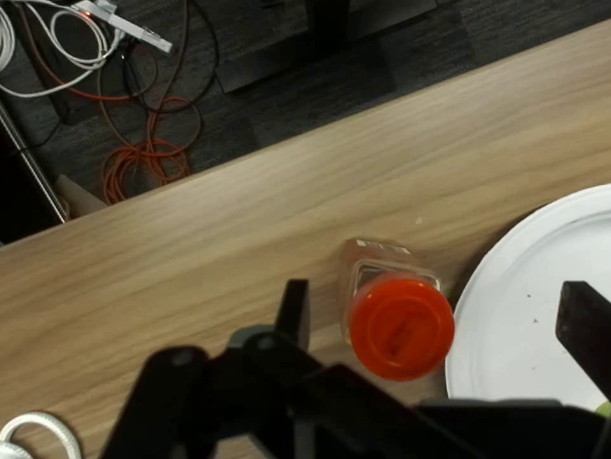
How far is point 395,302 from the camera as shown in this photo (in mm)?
182

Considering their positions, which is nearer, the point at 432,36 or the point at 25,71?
the point at 432,36

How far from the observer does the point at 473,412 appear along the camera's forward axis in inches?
3.58

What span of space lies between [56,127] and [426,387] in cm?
141.8

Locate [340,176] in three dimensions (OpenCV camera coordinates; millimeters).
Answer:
(22, -33, 290)

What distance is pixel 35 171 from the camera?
1.396 metres

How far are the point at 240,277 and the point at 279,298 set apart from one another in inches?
1.10

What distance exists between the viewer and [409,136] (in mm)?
284

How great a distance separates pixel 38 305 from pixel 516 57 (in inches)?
13.16

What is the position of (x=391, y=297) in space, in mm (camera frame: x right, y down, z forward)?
(34, 27, 182)

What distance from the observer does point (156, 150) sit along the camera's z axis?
138.9 cm

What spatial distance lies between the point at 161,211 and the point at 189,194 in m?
0.020

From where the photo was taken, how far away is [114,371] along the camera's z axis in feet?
1.022

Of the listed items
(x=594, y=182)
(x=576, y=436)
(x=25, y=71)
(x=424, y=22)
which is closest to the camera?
(x=576, y=436)

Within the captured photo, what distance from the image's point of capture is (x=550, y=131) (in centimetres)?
27.9

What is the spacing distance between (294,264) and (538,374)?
17.9 cm

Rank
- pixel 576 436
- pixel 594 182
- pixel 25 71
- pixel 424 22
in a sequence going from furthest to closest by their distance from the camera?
pixel 25 71 > pixel 424 22 > pixel 594 182 > pixel 576 436

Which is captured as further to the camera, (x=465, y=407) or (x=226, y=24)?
(x=226, y=24)

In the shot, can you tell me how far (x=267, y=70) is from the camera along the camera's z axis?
50.71 inches

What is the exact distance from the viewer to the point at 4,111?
139.6 cm

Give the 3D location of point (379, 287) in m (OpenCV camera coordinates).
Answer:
(0.030, 0.023, 0.186)

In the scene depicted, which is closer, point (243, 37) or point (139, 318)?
point (139, 318)

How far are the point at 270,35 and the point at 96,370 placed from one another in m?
1.191
